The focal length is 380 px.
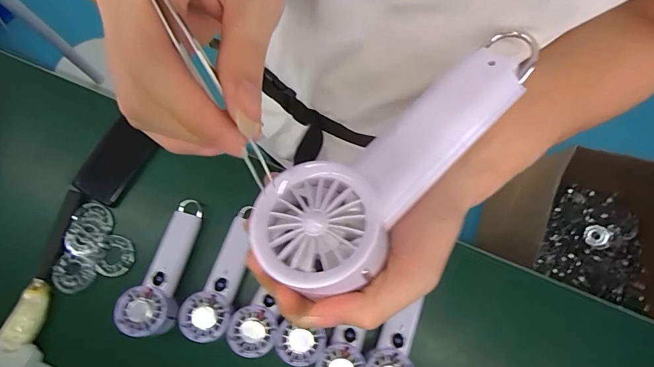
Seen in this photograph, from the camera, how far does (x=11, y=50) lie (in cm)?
117.5

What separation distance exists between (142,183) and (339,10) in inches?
19.73

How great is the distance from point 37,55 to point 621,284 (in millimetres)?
2010

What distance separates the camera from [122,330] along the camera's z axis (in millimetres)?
492

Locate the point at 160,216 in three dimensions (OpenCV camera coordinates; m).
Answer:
(-0.284, 0.057, 0.648)

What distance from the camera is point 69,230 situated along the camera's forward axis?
568 millimetres

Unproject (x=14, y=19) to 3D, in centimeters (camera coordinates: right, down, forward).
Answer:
(-99.0, -51.9, 120.0)

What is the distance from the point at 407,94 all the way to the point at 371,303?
17.0 cm

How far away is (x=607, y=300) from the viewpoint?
110.4 cm

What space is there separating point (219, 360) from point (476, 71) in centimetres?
75.9

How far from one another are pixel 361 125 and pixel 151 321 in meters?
0.38

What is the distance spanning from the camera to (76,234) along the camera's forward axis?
0.57m

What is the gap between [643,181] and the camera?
3.828ft

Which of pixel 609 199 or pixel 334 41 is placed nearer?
pixel 334 41

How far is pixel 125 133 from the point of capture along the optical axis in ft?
2.08

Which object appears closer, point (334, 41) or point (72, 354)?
point (334, 41)

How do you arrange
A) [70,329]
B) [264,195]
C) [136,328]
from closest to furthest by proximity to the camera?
[264,195] → [136,328] → [70,329]

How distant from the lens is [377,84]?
291 mm

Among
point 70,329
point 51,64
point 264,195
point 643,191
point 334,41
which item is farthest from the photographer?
point 51,64

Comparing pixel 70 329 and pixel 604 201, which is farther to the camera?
pixel 604 201

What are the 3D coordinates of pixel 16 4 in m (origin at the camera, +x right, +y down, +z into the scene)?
(-1.007, -0.581, 1.229)

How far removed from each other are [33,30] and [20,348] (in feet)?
4.00

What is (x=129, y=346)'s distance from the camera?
661 mm
